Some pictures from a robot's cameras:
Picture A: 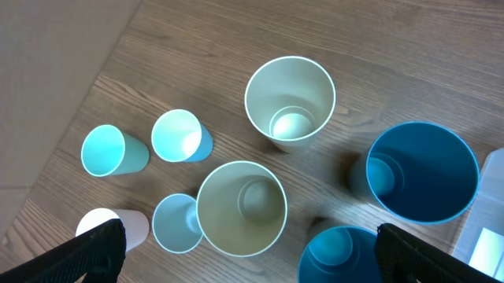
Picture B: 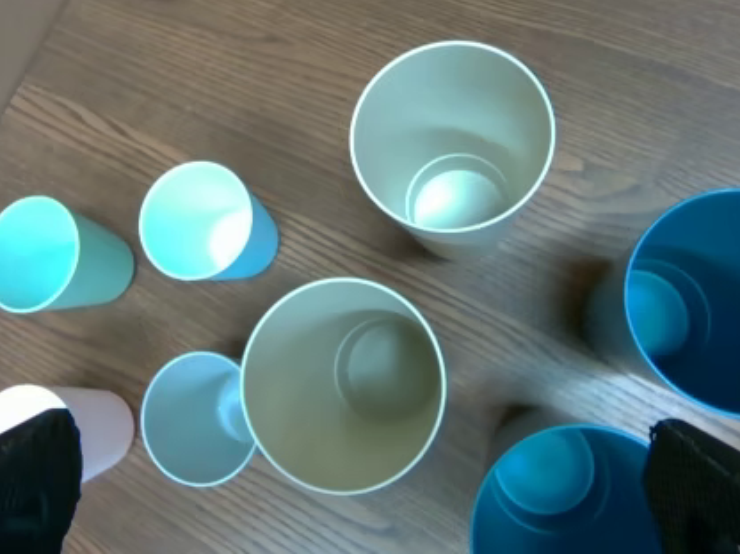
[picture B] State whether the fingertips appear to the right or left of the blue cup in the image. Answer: Left.
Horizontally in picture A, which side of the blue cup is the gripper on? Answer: Left.
